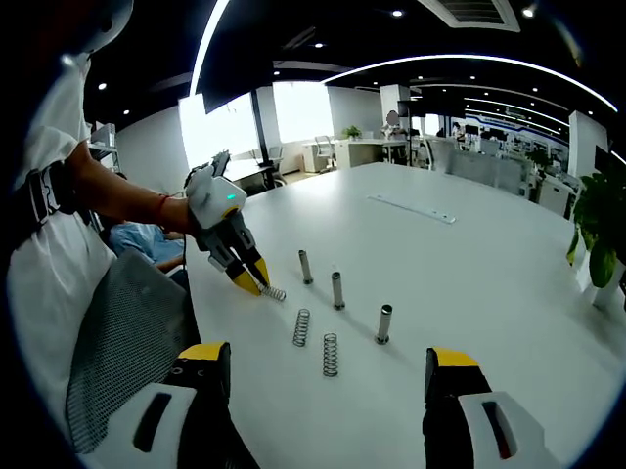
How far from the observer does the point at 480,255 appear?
0.331m

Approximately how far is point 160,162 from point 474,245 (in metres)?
4.616

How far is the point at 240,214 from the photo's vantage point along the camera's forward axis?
0.315m

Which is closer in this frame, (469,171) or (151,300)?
(151,300)

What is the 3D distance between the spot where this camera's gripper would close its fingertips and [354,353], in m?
0.115

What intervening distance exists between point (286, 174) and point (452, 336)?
508.2 cm

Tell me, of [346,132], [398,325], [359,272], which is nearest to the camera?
[398,325]

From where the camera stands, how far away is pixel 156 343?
18.6cm

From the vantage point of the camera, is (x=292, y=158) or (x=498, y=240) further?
(x=292, y=158)

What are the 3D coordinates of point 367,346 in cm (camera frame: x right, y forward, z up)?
(5.3, 22.5, -11.4)

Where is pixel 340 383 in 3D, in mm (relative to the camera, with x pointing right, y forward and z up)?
(19, 188, -141)

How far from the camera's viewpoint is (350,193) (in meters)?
0.703

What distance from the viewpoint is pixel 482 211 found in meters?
0.503

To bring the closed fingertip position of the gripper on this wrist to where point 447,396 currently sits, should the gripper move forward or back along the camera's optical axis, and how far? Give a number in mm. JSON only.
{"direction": "back", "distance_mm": 50}

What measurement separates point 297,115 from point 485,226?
197.37 inches

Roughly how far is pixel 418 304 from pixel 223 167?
92.4 cm

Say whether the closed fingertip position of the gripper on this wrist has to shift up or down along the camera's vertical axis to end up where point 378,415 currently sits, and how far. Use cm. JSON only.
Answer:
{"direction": "down", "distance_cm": 9.9}

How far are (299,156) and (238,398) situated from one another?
5153 millimetres

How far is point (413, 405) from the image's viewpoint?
0.495 ft

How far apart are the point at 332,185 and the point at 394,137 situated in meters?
4.000

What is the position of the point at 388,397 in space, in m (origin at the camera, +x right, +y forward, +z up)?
(0.067, 0.166, -0.149)

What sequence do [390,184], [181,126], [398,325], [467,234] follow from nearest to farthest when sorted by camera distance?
[398,325] → [467,234] → [390,184] → [181,126]

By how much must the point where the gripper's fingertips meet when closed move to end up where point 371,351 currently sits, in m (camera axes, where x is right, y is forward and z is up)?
(0.053, 0.092, -0.055)

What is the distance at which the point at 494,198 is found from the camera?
0.592 metres

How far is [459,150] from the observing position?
0.864 m

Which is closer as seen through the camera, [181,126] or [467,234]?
[467,234]

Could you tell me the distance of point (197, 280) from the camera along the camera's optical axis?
1.217 ft
